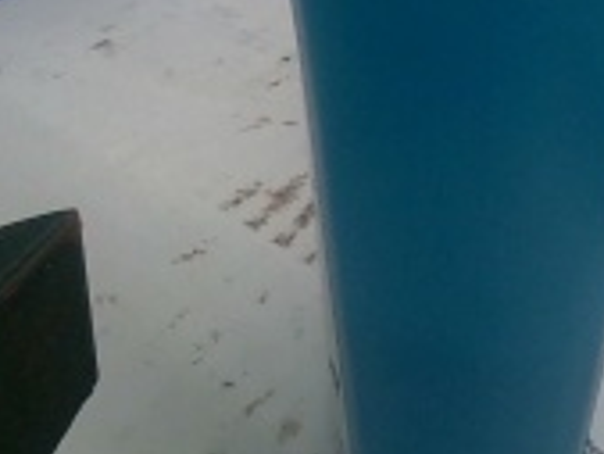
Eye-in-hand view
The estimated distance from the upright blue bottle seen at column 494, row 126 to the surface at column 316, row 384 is 129 millimeters.
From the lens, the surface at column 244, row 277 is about 241 millimeters away.
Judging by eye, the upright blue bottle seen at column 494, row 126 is 93 millimeters from the camera.
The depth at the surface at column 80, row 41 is 363 millimeters.
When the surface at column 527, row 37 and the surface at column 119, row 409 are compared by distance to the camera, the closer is the surface at column 527, row 37.
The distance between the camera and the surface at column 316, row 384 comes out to 209 millimeters.
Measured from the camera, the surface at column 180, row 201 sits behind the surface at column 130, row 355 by 46 millimeters.
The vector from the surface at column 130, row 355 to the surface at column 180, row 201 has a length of 65 millimeters.
